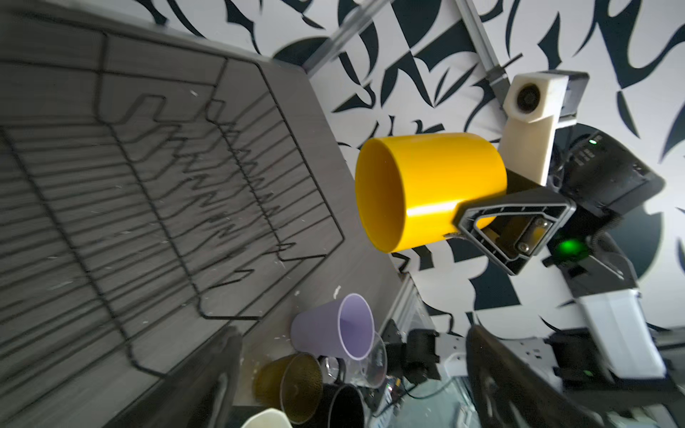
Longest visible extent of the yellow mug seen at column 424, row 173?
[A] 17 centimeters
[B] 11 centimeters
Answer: B
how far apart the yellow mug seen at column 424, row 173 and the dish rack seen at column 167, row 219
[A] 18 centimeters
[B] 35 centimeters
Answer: B
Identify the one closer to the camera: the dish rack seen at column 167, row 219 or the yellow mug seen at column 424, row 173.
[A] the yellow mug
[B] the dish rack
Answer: A
